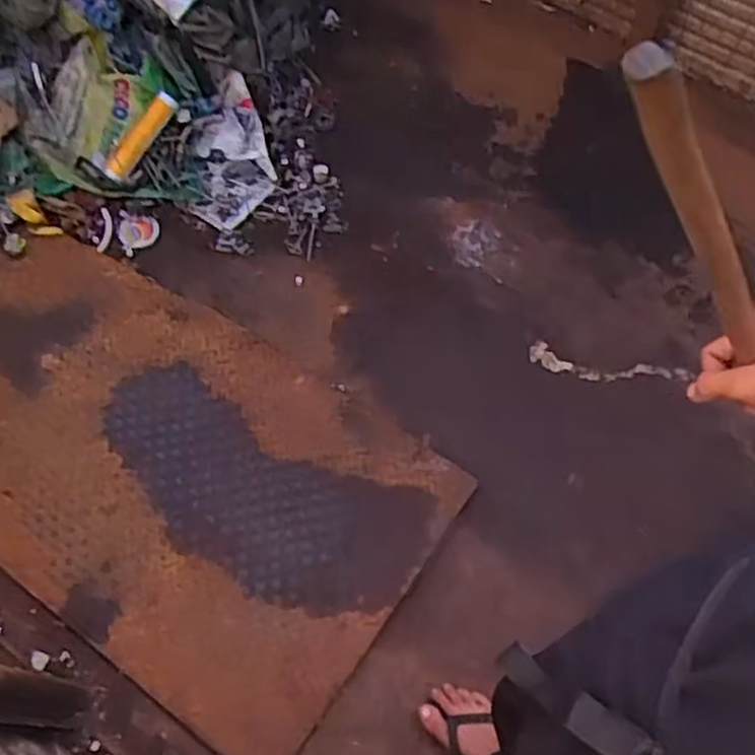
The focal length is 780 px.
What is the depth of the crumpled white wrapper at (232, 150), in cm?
159.7
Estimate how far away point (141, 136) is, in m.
1.512
